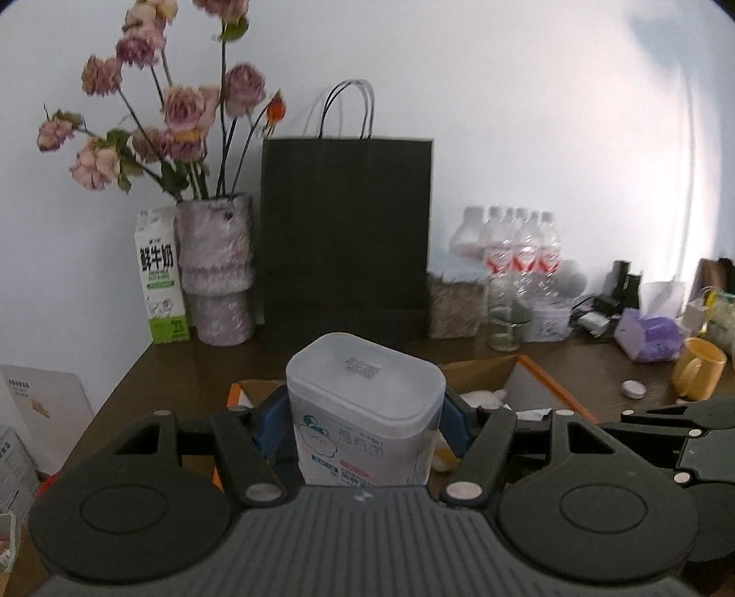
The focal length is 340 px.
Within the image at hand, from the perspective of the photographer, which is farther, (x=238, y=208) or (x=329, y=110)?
(x=329, y=110)

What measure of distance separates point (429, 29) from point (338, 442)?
675 millimetres

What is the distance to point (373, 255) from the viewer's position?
1.664 ft

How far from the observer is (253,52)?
45.8 cm

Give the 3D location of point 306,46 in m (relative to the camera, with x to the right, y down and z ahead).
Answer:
(-0.103, -0.458, 0.467)

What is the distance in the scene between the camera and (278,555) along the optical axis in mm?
41

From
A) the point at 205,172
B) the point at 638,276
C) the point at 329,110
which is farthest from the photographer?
the point at 638,276

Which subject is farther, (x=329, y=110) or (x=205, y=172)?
(x=329, y=110)

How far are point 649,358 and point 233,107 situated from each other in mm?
786

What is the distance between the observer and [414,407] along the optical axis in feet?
0.368

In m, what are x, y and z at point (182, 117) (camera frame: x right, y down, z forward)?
(-0.216, -0.225, 0.318)

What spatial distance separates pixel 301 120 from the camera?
1.711ft

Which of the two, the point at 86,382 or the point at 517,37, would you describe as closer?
the point at 517,37

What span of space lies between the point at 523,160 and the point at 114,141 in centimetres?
71.0

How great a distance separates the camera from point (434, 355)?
53.6 centimetres

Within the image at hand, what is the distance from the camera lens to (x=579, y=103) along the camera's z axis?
53.6 centimetres

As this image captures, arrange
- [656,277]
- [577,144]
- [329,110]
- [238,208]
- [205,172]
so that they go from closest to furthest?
[205,172]
[238,208]
[329,110]
[577,144]
[656,277]

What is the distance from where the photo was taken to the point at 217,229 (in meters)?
0.462

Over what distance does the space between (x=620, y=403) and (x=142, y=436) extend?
54.5cm

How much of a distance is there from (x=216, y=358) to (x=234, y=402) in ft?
0.774

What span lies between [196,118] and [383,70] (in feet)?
1.132

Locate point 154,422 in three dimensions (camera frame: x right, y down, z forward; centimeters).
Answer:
(-6.1, 3.3, 8.2)

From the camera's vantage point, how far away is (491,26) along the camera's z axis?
1.538 feet
